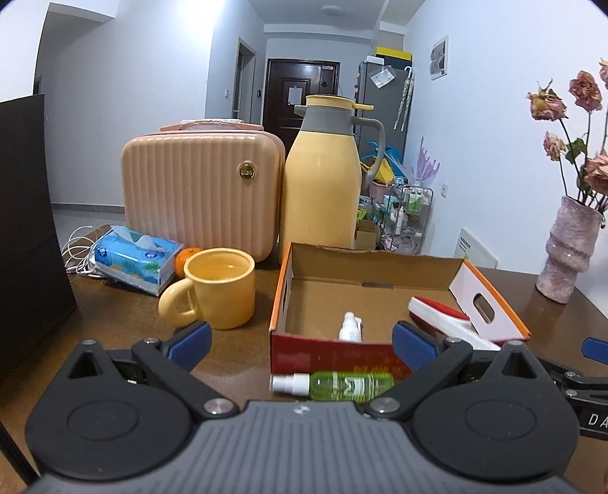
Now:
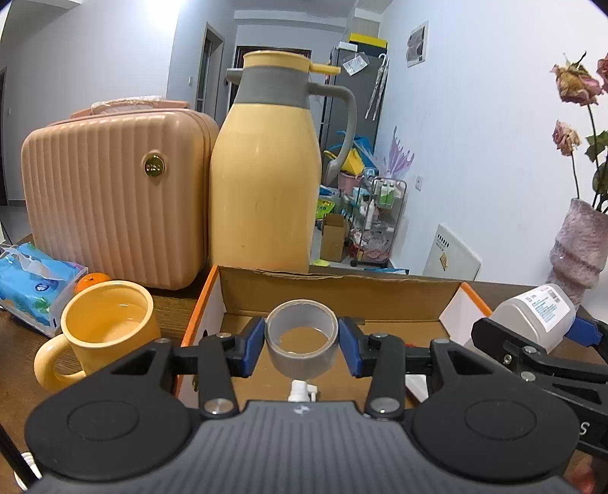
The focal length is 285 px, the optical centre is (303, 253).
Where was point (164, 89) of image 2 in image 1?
[203, 102]
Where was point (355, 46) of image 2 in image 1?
[382, 60]
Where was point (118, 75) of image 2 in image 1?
[157, 88]
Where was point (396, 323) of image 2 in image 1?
[416, 289]
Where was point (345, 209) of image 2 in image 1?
[377, 216]
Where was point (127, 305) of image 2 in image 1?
[229, 265]
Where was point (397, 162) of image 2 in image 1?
[424, 170]
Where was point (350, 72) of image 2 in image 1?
[379, 85]
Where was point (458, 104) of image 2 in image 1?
[477, 116]
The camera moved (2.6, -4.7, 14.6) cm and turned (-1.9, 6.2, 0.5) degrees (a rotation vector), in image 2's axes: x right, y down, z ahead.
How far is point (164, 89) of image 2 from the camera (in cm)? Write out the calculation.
In image 1: (203, 102)
Lens distortion: too large to triangulate
Depth ≈ 195.7 cm
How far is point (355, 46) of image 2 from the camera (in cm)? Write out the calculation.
In image 1: (382, 60)
Lens distortion: too large to triangulate
Depth ≈ 222.9 cm
